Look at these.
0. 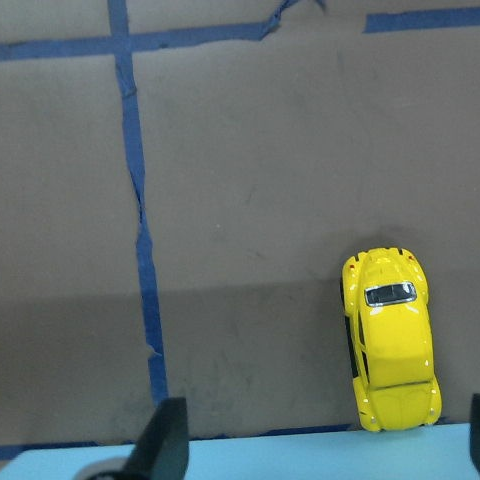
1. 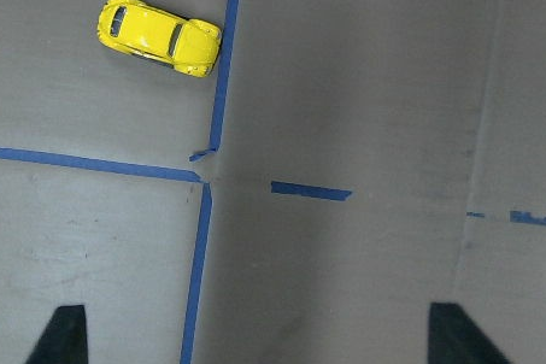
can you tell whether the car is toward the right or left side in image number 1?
left
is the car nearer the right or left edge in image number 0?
right
